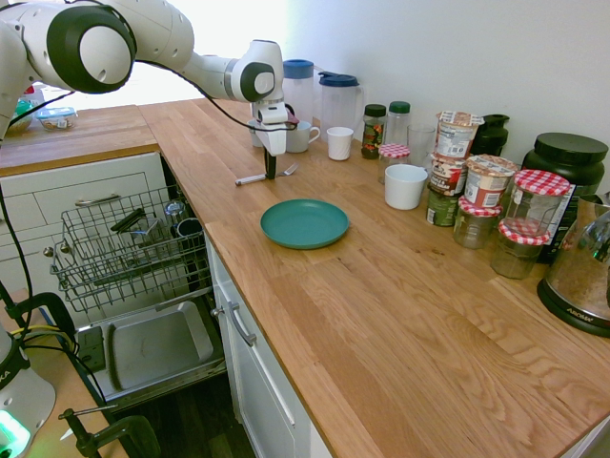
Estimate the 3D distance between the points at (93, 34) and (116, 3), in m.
0.105
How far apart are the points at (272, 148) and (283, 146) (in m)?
0.029
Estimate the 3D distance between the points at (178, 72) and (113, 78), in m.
0.316
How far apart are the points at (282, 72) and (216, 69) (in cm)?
16.2
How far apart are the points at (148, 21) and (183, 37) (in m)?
0.069
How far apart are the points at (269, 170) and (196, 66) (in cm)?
31.4
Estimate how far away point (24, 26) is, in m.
0.461
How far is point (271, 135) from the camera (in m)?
0.890
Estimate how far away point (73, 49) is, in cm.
44.1
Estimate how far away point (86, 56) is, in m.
0.451
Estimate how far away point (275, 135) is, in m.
0.893
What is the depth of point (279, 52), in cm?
86.7
